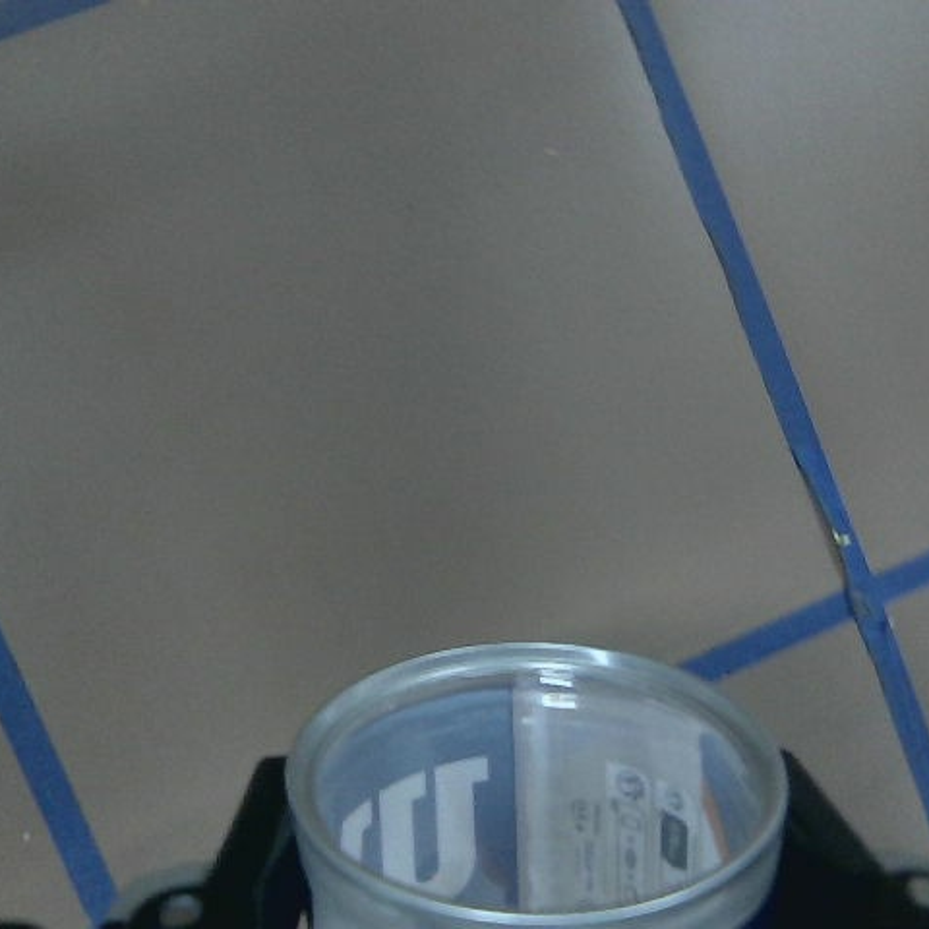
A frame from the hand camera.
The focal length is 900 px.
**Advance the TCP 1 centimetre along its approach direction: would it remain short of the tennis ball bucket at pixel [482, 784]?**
yes

